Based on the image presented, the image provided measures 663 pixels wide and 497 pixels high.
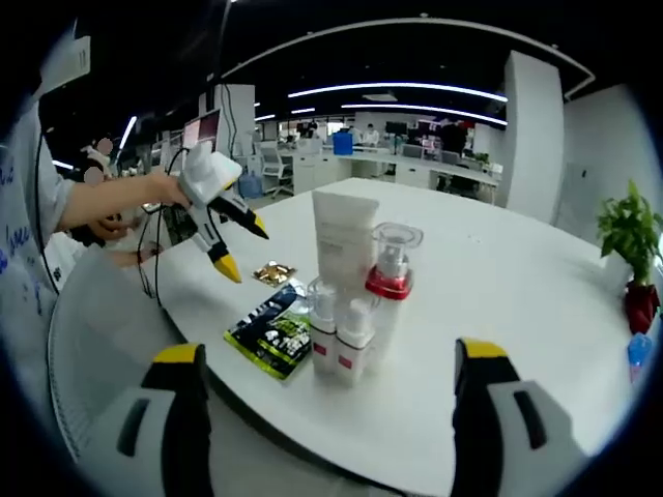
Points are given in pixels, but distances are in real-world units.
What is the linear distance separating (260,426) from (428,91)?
18.883ft

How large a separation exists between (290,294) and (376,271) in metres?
0.203

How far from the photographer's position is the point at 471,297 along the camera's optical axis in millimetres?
314

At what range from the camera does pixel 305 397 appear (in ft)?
0.618

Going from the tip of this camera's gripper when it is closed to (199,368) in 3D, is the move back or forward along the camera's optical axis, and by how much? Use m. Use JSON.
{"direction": "back", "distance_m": 0.054}

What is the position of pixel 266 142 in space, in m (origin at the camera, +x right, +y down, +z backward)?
(-1.031, -1.700, -3.148)

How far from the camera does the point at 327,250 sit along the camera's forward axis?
0.627 ft

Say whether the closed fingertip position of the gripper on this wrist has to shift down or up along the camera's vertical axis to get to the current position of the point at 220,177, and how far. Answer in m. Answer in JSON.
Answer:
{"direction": "up", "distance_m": 0.146}

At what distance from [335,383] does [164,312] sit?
0.311 metres

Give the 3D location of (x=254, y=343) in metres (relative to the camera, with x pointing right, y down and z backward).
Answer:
(-0.098, 0.125, -0.249)

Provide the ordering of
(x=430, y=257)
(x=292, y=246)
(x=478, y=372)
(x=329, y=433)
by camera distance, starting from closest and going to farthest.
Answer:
(x=478, y=372) → (x=329, y=433) → (x=430, y=257) → (x=292, y=246)

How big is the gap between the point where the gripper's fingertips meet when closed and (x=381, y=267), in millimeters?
62

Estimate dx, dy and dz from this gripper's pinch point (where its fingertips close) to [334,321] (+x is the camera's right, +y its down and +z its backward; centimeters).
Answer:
(-0.8, 0.6, -4.4)

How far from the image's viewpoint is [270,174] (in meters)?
3.210

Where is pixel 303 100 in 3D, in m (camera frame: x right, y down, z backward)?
(-0.700, -3.771, -4.682)

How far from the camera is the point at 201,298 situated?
12.70 inches

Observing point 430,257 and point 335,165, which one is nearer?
point 430,257

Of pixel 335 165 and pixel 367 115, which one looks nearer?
pixel 335 165

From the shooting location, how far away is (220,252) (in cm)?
28.8

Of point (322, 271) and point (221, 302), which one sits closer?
point (322, 271)

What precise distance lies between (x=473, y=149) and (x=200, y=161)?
5621mm

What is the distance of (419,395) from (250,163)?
3.800m

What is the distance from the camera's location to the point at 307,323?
28.0cm

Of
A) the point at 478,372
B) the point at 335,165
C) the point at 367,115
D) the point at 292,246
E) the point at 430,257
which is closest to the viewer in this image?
the point at 478,372

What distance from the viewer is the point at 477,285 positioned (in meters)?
0.343

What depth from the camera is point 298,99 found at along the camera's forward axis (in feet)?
15.345

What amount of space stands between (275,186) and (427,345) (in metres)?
3.556
